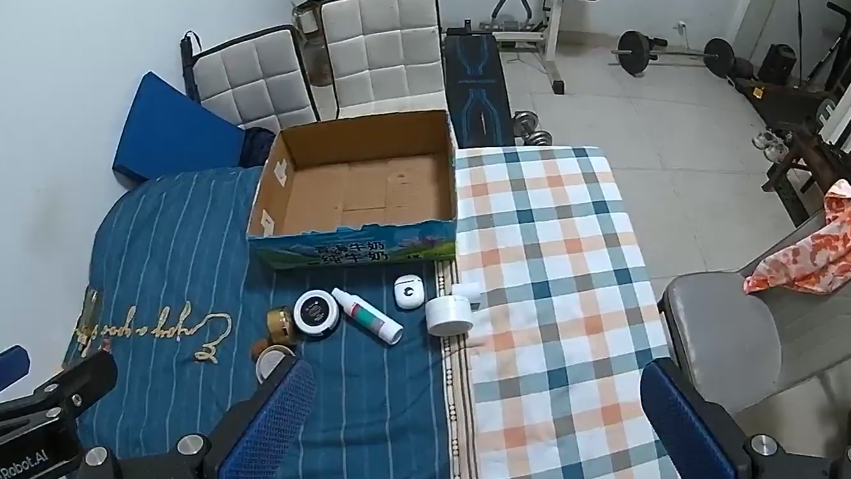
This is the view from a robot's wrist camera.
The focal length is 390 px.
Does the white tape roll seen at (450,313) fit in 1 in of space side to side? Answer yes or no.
no
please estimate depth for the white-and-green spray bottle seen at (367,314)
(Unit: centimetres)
56.6 cm
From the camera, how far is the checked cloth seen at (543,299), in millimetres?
611 mm
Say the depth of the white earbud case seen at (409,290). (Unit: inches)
23.7 in
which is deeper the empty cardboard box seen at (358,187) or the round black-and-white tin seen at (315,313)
the empty cardboard box
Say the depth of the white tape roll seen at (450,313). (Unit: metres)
0.541 m
